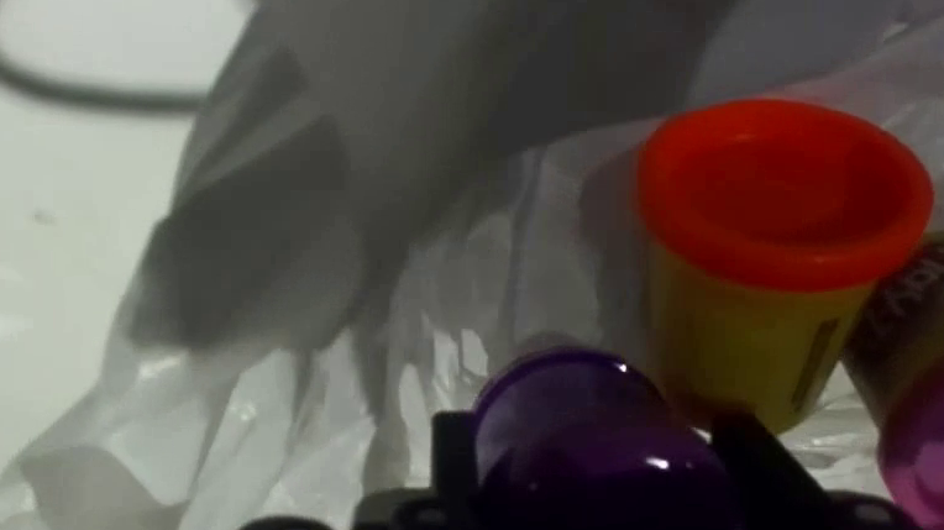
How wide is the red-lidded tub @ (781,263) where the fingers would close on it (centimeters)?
The red-lidded tub @ (781,263): about 4.1 centimeters.

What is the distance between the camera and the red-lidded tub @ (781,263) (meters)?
0.145 meters or so.

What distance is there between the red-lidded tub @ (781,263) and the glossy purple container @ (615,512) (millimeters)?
~48 millimeters

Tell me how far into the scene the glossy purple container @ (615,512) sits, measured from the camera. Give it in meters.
I'd estimate 0.139 meters.

